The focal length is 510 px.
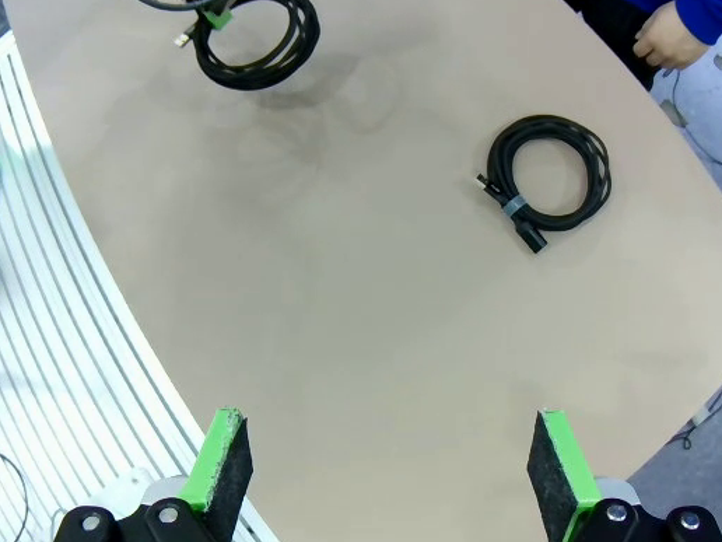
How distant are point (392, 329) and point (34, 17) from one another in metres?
0.658

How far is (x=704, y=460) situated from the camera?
122.0cm

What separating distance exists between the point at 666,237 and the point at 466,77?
0.889 feet

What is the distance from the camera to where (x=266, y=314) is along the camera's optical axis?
465 millimetres

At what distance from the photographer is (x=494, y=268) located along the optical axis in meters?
0.465

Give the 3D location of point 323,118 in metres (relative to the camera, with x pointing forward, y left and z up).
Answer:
(0.499, 0.038, 0.155)

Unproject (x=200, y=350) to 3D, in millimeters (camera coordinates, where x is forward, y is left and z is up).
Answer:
(461, 153, -75)

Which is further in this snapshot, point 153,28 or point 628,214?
point 153,28

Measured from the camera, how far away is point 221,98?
509mm

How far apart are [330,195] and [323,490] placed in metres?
0.278

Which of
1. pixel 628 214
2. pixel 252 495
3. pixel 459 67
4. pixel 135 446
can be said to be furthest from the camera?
pixel 135 446

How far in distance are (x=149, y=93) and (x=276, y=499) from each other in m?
0.450

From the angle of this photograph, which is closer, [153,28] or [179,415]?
[153,28]

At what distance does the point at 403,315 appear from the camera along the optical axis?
1.511ft

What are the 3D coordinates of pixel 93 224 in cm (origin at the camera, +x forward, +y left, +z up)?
(48.9, 28.6, 5.2)

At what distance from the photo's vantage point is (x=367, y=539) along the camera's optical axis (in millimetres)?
423

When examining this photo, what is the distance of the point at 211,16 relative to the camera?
1.354 feet

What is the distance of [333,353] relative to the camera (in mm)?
456

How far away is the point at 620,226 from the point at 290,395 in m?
0.367

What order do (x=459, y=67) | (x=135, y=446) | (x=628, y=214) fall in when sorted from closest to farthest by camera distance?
(x=628, y=214)
(x=459, y=67)
(x=135, y=446)

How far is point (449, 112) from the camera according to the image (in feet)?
1.627

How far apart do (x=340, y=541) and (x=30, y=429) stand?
19.32 inches
